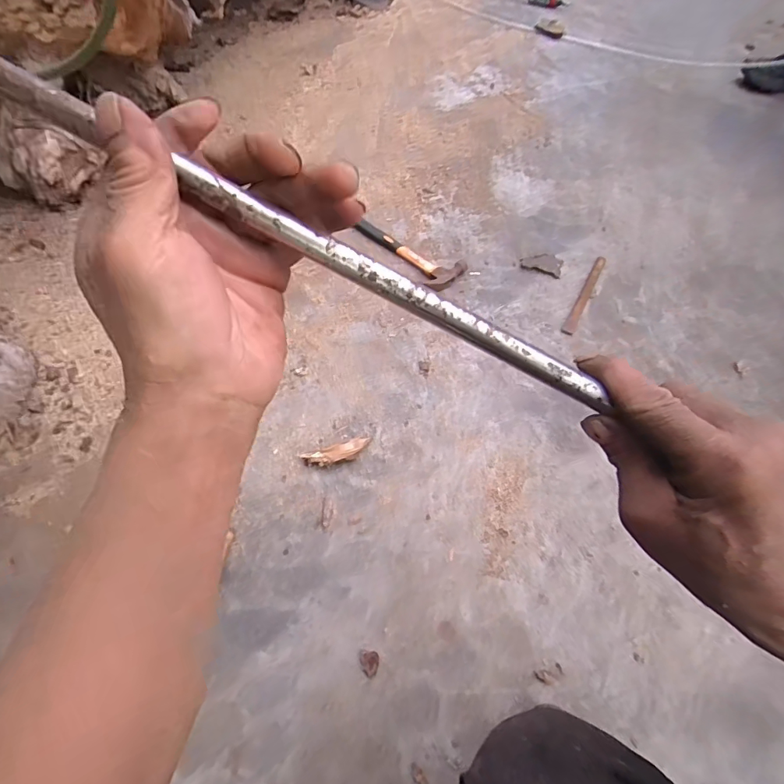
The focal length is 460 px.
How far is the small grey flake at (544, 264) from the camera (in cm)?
104.2
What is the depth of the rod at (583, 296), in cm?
100.3
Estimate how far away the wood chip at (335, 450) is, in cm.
80.5
